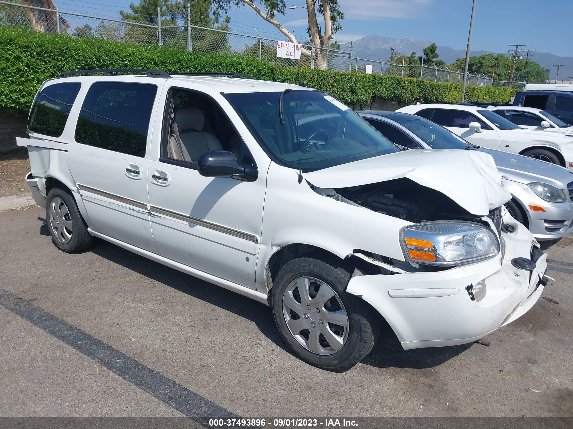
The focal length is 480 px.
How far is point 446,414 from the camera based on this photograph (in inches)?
115

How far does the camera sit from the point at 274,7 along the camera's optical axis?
2694cm

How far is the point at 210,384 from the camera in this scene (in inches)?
125

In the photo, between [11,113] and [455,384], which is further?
[11,113]

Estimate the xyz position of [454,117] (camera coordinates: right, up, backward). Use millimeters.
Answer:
(3508, 2034, -9945)

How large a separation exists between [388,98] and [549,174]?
55.1 ft

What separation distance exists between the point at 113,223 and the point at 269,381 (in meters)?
2.33

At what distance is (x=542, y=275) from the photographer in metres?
3.65

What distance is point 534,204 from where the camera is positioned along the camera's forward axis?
5613 millimetres

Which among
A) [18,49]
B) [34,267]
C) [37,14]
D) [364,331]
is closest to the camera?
[364,331]

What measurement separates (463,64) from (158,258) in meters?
83.3

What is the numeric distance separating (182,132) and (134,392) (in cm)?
227

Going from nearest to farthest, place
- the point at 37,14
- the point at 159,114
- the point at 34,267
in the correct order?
the point at 159,114 → the point at 34,267 → the point at 37,14

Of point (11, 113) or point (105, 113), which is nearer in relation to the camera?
point (105, 113)

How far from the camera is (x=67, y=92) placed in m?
5.11

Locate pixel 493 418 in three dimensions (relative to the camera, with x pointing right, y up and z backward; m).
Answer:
(1.26, -1.24, -2.90)

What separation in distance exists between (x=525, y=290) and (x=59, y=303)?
12.5 feet

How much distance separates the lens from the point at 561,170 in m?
6.17

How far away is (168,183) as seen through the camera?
3973 mm

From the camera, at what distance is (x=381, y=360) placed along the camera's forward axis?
3.51 meters

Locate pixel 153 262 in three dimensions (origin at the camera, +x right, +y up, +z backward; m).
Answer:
(-1.48, -0.54, -5.30)

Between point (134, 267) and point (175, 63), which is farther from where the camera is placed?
point (175, 63)

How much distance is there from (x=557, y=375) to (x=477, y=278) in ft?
3.76
